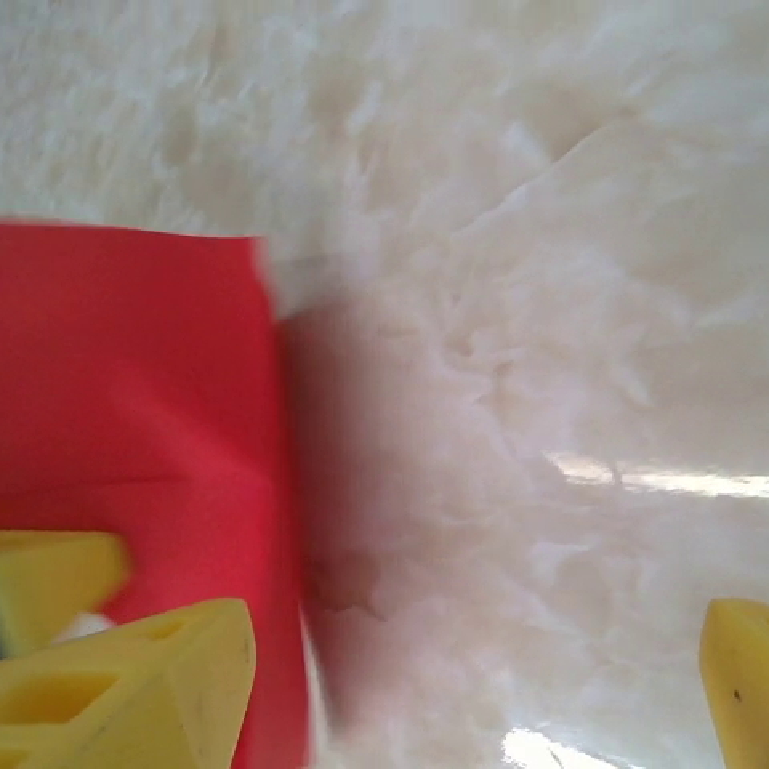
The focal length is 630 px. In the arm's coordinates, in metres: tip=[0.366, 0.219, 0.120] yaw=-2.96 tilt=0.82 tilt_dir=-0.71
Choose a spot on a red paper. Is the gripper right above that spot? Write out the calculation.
Red paper: at (108, 369)
Where the gripper would land: (688, 559)
Gap right in the image ~ -0.153 m
Gap up in the image ~ 0.059 m
Image right, in the arm's axes = (cos(yaw), sin(yaw)) = (cos(-2.96), sin(-2.96)) = (-0.984, -0.181)
Image up, in the arm's axes = (-sin(yaw), cos(yaw)) = (0.181, -0.984)
Move = gap right * image right + gap up * image up = -0.153 * (-0.984, -0.181) + 0.059 * (0.181, -0.984) = (0.161, -0.030) m
Goal = tip + move = (0.366, 0.219) + (0.161, -0.030) = (0.527, 0.189) m
Distance to move = sqrt(0.161**2 + (-0.030)**2) = 0.164 m
Lined up (within 0.02 m)? 0.164 >= 0.02, so no
